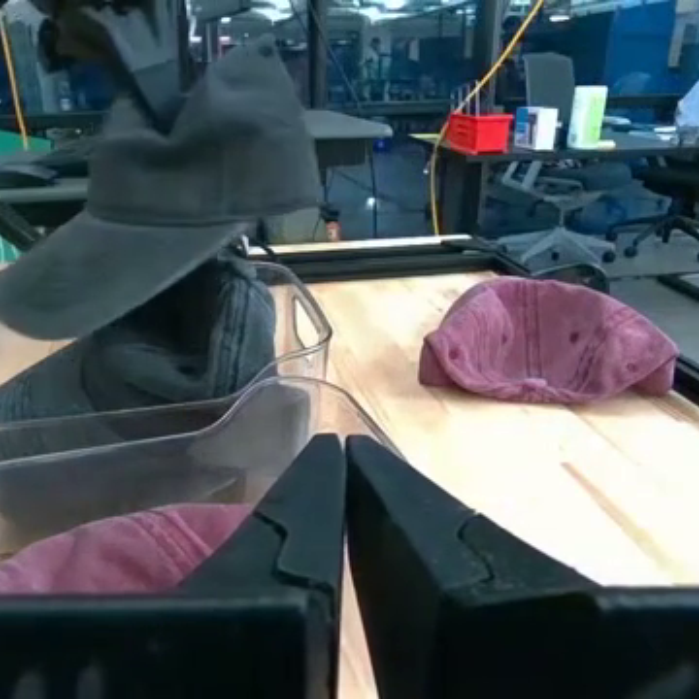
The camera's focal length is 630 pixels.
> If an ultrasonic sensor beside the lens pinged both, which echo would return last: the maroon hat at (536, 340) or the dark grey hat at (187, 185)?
the maroon hat
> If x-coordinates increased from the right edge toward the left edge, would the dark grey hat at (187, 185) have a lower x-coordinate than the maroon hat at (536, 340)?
no
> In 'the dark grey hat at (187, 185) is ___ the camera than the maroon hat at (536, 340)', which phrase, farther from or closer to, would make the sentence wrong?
farther from
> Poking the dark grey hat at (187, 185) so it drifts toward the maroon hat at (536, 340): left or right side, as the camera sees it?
left
